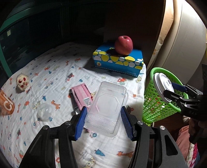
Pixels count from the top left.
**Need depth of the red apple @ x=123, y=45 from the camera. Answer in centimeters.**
It's about 27.1 cm away.

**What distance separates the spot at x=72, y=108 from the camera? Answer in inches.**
It's 9.9 in away.

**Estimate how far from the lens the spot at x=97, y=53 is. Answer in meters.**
I'd estimate 0.323 m.

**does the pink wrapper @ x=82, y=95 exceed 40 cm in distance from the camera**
nope

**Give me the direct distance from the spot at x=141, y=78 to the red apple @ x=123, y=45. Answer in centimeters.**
About 17.1 cm, straight-line.

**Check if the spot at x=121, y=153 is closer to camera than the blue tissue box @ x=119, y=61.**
yep

